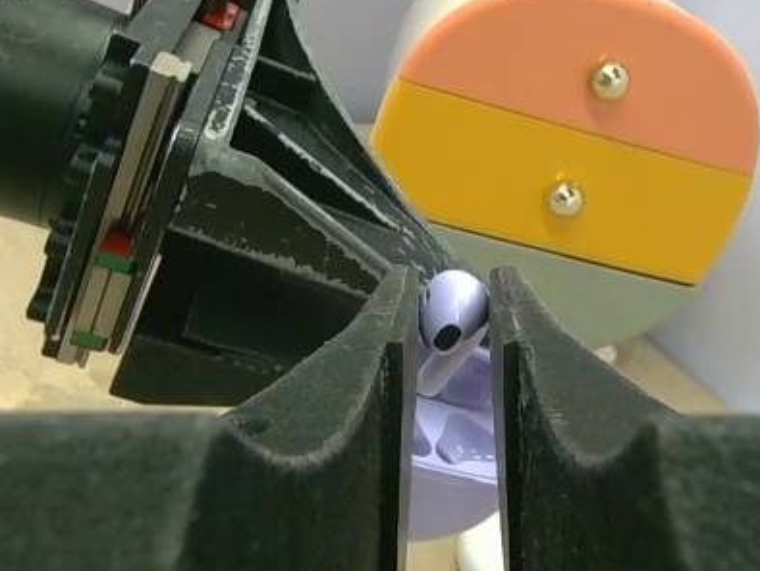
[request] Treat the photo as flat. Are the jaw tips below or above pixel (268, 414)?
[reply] Above
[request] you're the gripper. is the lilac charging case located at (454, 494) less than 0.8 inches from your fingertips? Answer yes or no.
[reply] No
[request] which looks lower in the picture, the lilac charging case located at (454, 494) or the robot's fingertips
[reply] The lilac charging case located at (454, 494)
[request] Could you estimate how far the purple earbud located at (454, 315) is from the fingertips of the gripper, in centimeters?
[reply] About 1 centimeter
